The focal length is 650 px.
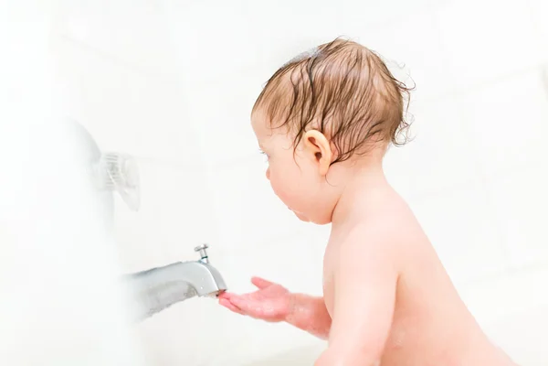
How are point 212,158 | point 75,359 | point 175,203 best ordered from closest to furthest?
point 75,359, point 175,203, point 212,158

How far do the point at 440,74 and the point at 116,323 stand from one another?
92cm

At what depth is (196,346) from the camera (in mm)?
1179

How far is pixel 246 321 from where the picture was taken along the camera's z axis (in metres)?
1.45

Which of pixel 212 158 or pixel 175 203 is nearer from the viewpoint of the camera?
pixel 175 203

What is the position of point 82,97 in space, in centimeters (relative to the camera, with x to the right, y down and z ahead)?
(-29, -13, 97)

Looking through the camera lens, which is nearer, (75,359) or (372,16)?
(75,359)

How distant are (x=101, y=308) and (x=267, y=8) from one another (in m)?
0.93

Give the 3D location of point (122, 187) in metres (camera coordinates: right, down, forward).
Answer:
(-0.19, 0.01, 0.81)

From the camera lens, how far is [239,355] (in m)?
1.25

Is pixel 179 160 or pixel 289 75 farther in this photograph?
pixel 179 160

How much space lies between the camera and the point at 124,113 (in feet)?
3.76

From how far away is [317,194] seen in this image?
81 cm

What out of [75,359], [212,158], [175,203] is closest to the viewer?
[75,359]

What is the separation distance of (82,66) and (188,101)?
0.52 metres

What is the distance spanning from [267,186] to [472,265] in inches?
19.0

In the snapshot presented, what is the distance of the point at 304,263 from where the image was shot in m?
1.47

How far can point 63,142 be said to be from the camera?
771 mm

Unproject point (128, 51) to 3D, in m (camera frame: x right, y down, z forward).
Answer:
(-0.28, -0.25, 1.26)

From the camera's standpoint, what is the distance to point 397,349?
0.78m

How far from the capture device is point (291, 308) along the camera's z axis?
926 mm

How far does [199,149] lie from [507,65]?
704 mm

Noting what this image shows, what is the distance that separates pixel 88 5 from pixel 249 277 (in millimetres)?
681
